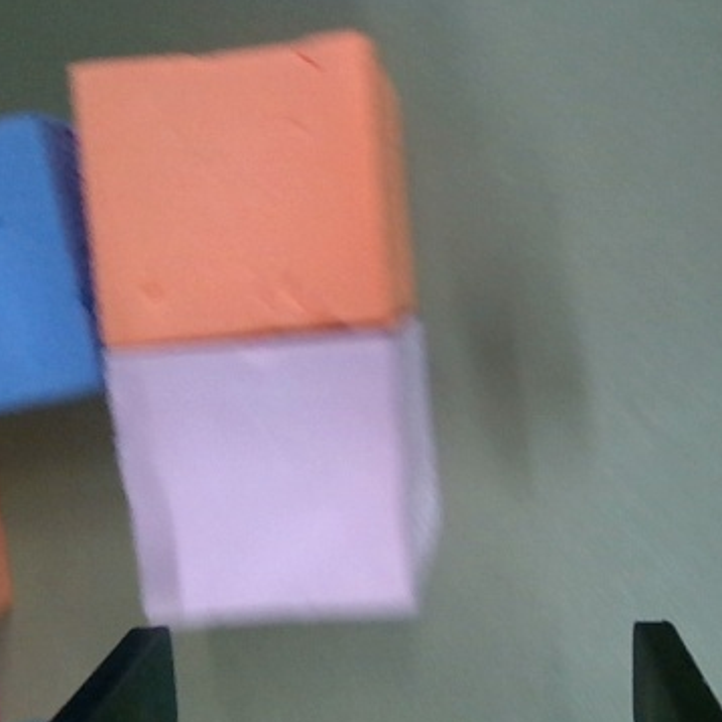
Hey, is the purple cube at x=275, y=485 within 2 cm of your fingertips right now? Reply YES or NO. NO
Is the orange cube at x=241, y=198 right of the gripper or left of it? left
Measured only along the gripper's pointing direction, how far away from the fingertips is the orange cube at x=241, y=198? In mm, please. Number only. 5
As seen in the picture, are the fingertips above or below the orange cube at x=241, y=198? below
